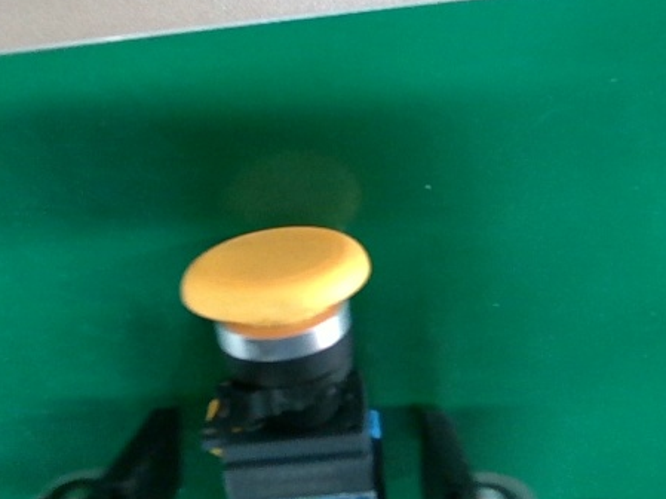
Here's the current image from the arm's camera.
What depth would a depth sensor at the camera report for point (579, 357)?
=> I'd estimate 14.2 cm.
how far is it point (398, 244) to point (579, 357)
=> It comes to 5.5 cm.
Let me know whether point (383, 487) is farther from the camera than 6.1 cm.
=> yes
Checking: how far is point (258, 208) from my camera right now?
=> Estimated at 13.0 cm.
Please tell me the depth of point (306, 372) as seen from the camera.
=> It's 11.9 cm away.
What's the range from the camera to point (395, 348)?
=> Roughly 14.1 cm from the viewpoint.
